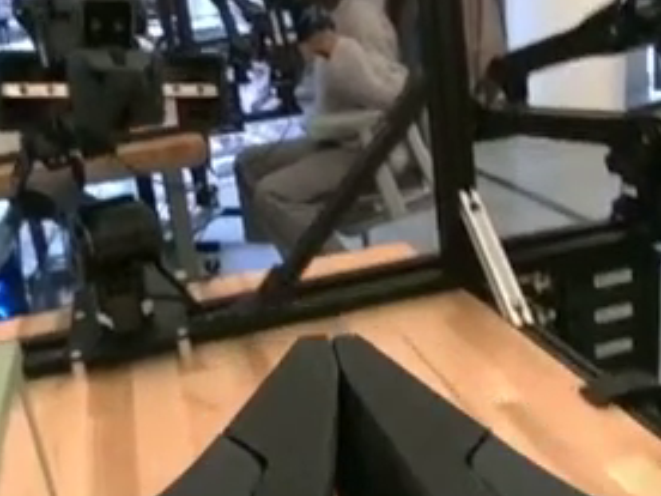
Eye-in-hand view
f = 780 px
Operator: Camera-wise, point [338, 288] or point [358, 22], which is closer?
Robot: Going with point [338, 288].
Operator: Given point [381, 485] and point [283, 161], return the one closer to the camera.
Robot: That's point [381, 485].
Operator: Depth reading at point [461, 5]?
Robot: It's about 78.8 centimeters away.
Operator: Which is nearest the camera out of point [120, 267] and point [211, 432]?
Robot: point [211, 432]
